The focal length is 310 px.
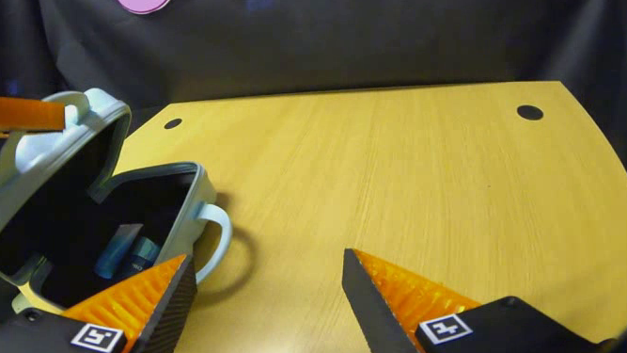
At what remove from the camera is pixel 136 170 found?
1.530 feet

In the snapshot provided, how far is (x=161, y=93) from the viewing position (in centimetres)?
80.9

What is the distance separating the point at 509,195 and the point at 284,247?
1.107 feet

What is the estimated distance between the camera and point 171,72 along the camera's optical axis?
74.9 centimetres

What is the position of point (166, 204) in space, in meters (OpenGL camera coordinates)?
(-0.253, -0.064, -0.487)

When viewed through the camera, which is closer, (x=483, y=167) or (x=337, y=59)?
(x=483, y=167)

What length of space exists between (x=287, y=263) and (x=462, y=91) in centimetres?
56.7

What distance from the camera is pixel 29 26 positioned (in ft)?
1.857

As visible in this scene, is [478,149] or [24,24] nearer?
[478,149]

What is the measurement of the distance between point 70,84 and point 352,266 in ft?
3.994

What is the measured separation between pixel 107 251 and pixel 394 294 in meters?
0.469

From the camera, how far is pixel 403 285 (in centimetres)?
12.0

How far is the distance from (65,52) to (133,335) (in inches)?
46.41

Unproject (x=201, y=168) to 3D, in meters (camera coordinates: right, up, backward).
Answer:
(-0.168, 0.012, -0.436)

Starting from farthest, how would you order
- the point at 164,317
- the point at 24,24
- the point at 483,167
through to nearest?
the point at 24,24, the point at 483,167, the point at 164,317

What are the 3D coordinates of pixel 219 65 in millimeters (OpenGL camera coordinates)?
(-244, 329, -719)

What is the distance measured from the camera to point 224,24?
2.069 ft

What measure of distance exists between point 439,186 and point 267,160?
30.8cm

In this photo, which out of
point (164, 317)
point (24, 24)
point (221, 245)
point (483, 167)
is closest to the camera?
point (164, 317)

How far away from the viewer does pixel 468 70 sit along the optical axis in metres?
0.617

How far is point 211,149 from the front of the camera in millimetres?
620

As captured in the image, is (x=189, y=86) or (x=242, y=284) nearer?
(x=242, y=284)

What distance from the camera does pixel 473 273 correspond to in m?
0.312
